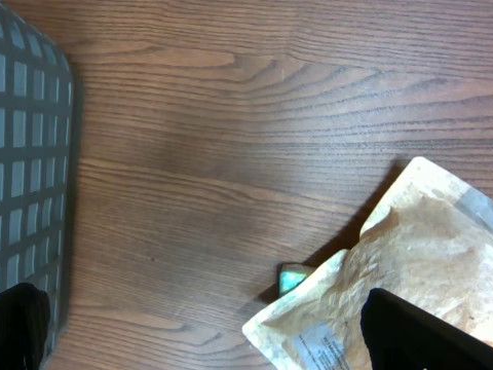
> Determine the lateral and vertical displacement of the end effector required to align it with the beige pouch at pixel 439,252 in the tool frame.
Move the gripper 17.0cm right and 7.4cm down.
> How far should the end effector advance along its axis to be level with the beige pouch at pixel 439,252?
About 12.0cm, forward only.
